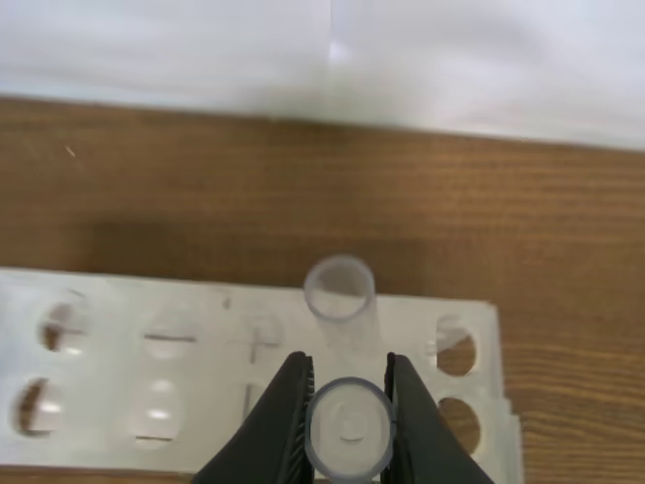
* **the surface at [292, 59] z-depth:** 10 inches
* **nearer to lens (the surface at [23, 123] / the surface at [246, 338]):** The surface at [246, 338]
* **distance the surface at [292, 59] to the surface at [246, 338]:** 7 inches
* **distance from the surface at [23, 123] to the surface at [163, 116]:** 3 inches
